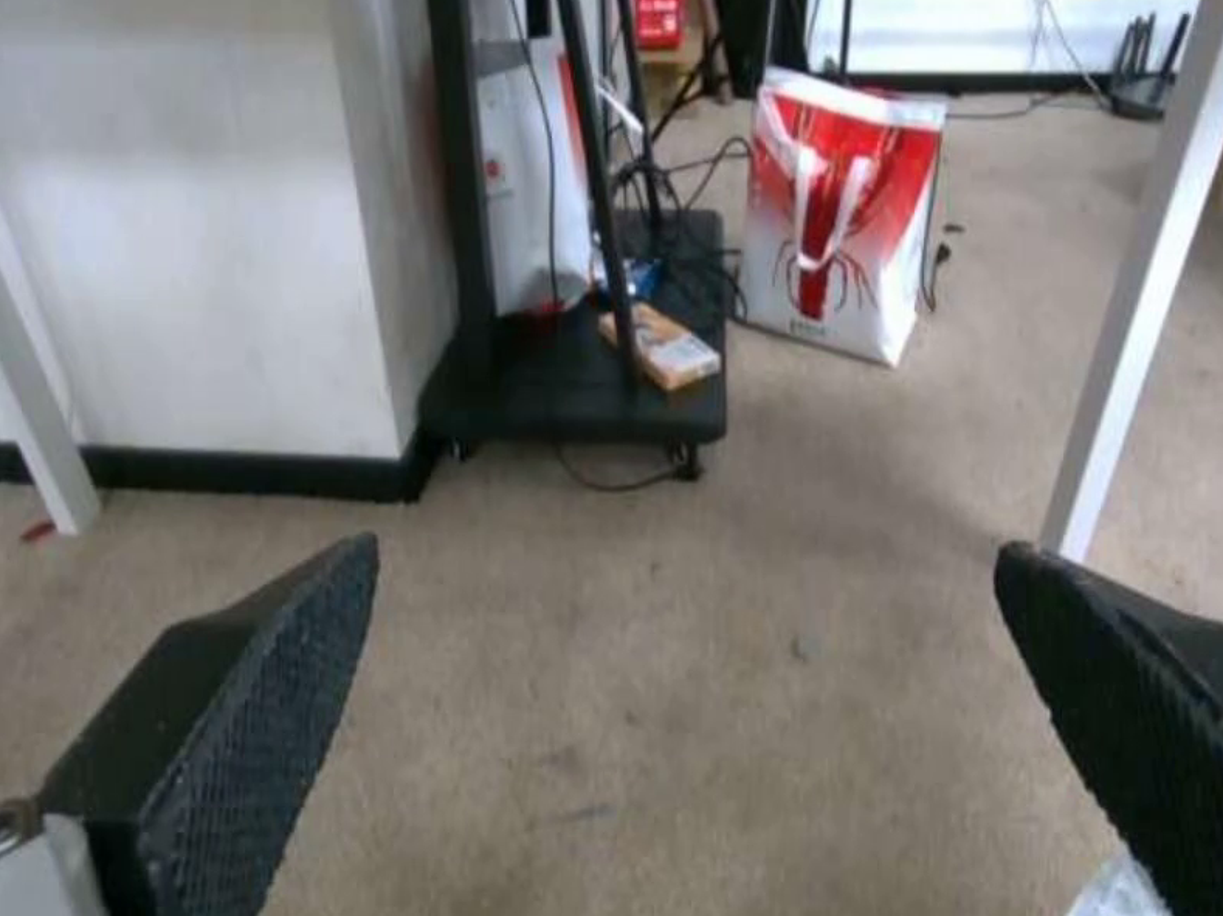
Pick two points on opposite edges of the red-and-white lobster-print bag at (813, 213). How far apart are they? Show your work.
Physical size ≈ 28.0 cm
Opposite edges: (748, 204), (926, 230)
Size in pixels = √((926 - 748)² + (230 - 204)²) = 180 px
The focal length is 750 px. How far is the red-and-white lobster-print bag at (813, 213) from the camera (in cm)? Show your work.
Depth = focal length × physical size / size in pixels = 750 × 28.0 / 180 = 116.7 cm
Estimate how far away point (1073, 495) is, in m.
0.793
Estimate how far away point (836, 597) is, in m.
0.858
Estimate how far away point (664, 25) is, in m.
2.181
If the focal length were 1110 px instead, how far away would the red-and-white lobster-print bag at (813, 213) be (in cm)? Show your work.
Depth = focal length × physical size / size in pixels = 1110 × 28.0 / 180 = 172.7 cm
